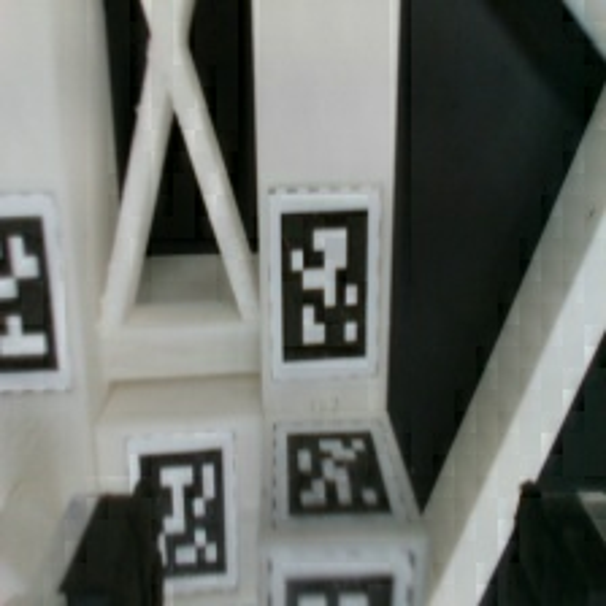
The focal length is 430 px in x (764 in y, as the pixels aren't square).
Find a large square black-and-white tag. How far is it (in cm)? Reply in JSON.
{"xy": [325, 244], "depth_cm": 9.7}
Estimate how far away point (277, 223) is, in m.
0.096
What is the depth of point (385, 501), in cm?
8.3
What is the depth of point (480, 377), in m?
0.211
